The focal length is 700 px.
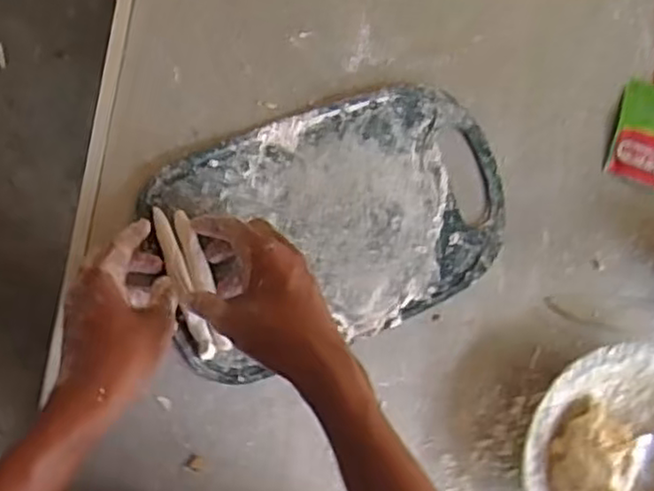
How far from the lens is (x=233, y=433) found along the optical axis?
537mm

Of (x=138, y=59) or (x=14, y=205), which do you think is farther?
(x=14, y=205)

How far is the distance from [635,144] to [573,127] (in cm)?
5.9

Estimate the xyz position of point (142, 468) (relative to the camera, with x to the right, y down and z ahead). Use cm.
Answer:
(-14.2, 17.2, 51.8)

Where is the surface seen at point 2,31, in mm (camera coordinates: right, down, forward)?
(-570, -377, 1193)

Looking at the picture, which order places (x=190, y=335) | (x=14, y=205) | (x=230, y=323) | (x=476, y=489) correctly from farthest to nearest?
(x=14, y=205)
(x=476, y=489)
(x=190, y=335)
(x=230, y=323)

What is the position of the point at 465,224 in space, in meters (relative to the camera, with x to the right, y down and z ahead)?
(0.116, -0.017, 0.608)

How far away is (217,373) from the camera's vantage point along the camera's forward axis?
0.535 m

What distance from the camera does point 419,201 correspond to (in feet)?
1.952

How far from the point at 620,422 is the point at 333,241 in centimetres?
31.2

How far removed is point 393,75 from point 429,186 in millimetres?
96

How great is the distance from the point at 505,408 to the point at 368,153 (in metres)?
0.250

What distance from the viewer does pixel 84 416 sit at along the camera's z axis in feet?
1.236

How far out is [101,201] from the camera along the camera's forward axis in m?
0.517

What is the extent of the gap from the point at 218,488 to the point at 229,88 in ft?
1.038

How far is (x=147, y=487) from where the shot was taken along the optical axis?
1.699 feet

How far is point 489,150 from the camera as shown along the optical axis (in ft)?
2.021

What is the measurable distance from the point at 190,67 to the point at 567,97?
1.080ft

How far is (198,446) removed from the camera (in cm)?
53.1

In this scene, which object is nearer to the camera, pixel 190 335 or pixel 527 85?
pixel 190 335

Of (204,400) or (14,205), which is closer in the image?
(204,400)

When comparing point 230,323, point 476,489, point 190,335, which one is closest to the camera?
point 230,323

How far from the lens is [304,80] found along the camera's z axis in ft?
1.874
